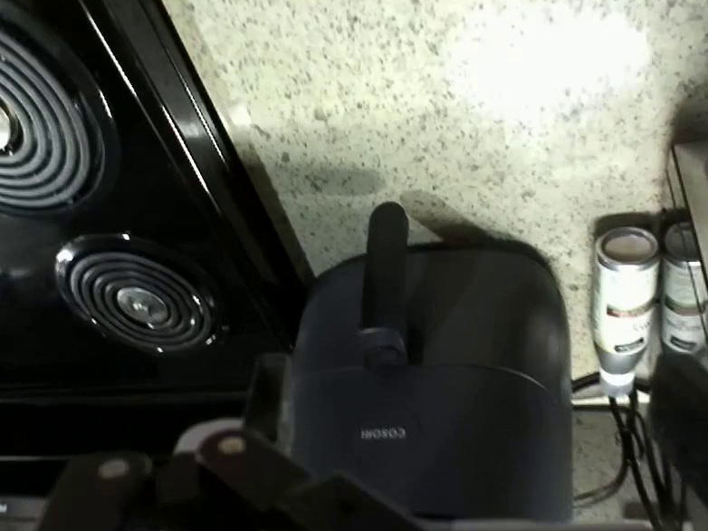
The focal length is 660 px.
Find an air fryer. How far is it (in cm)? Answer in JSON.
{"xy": [457, 423], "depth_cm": 46.7}
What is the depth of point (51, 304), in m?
0.70
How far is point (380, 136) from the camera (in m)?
0.55
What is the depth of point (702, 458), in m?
0.14
